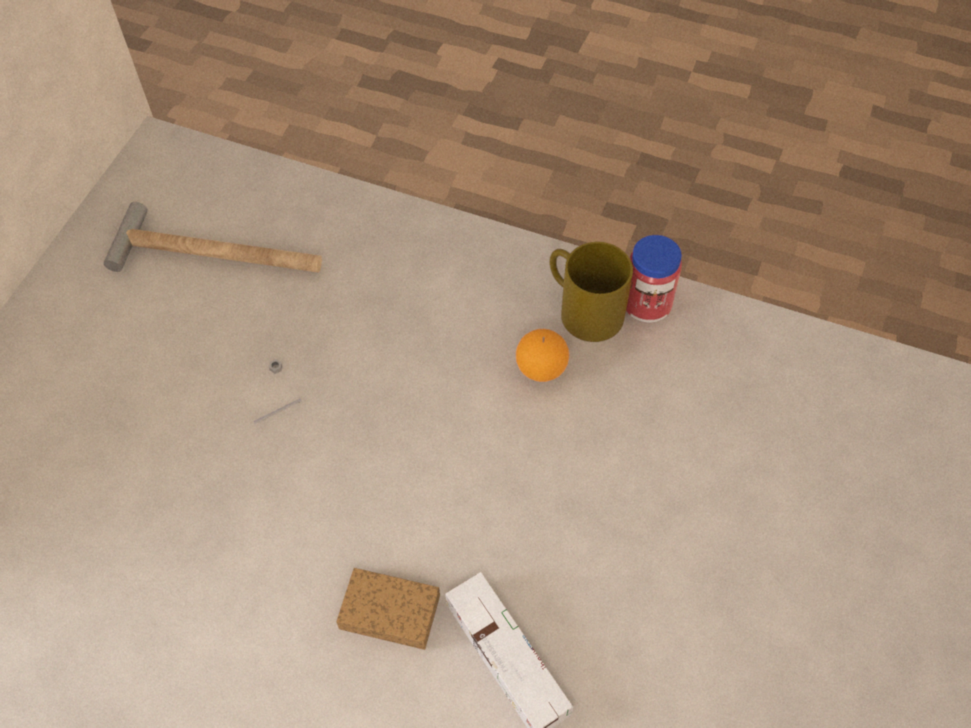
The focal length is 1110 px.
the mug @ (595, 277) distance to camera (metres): 1.54
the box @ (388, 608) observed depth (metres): 1.30
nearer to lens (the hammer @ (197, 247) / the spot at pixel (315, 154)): hammer @ (197, 247)
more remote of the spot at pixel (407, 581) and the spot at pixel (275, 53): spot at pixel (275, 53)
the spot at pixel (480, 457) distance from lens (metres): 1.43
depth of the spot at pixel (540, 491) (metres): 1.41
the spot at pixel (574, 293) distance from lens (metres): 1.45
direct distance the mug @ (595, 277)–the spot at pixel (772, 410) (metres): 0.30
